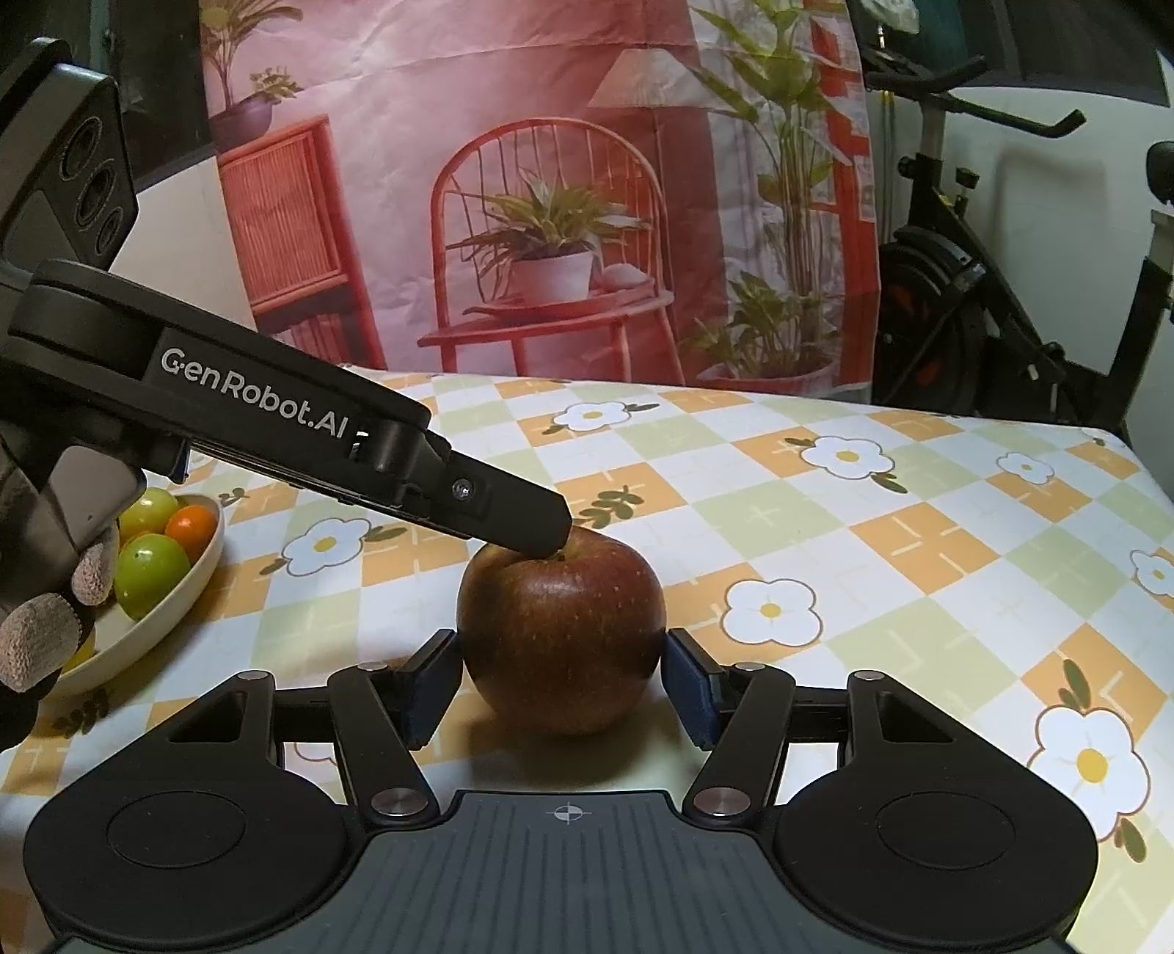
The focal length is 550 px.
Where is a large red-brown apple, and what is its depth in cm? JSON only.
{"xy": [560, 637], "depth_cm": 11.9}
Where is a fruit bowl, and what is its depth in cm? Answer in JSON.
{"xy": [119, 641], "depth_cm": 18.8}
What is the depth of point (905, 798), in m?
0.050
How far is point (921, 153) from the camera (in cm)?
78.6
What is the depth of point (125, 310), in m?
0.063
